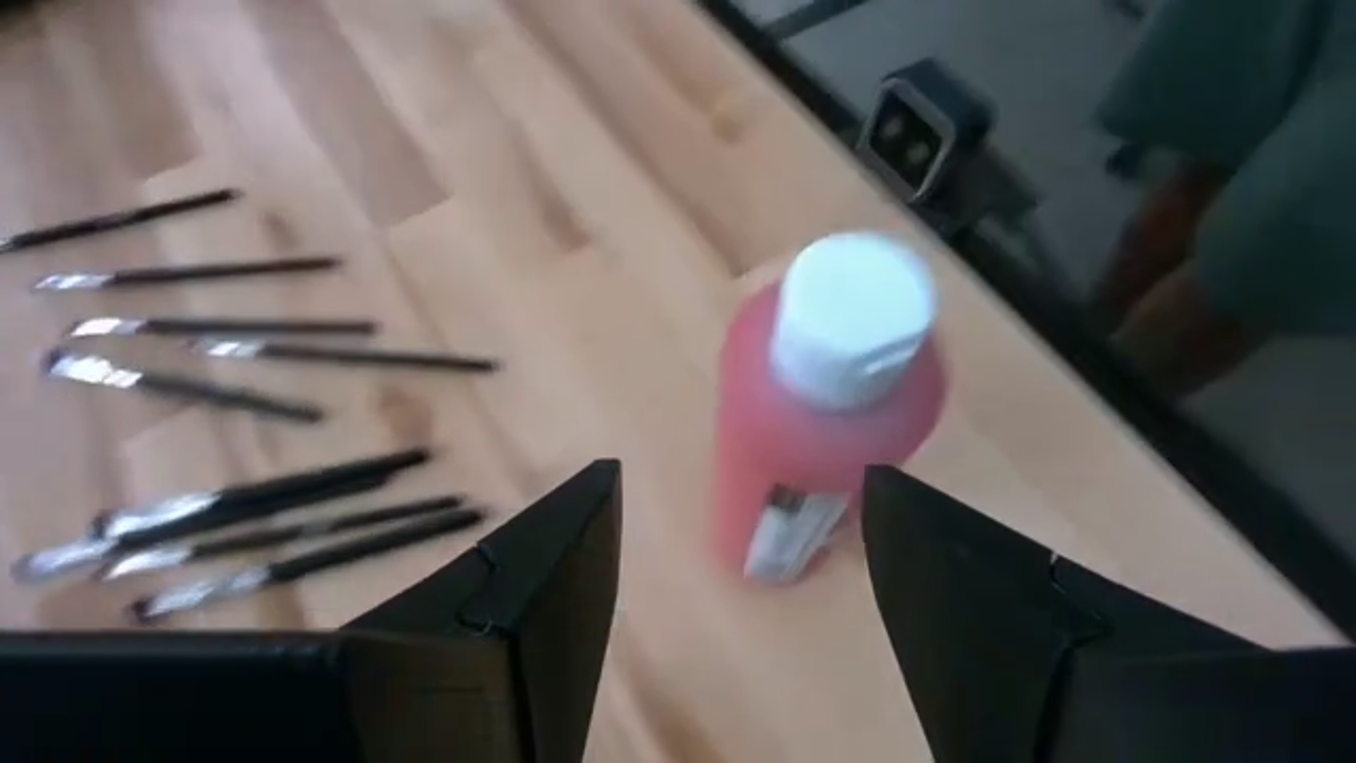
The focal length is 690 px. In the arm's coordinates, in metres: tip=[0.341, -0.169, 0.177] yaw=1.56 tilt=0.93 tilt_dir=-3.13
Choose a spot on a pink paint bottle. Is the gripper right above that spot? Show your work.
Pink paint bottle: at (816, 433)
Going straight down, the gripper lands at: (727, 691)
Gap right in the image: about 0.017 m
Gap up in the image: about 0.024 m
Image right, in the arm's axes = (cos(yaw), sin(yaw)) = (cos(1.56), sin(1.56)) = (0.011, 1.000)
Image up, in the arm's axes = (-sin(yaw), cos(yaw)) = (-1.000, 0.011)
Move = gap right * image right + gap up * image up = 0.017 * (0.011, 1.000) + 0.024 * (-1.000, 0.011) = (-0.024, 0.017) m
Target = tip + move = (0.341, -0.169) + (-0.024, 0.017) = (0.317, -0.152) m
Distance to move = sqrt((-0.024)^2 + 0.017^2) = 0.029 m
Lined up (within 0.02 m)? 0.029 >= 0.02, so no
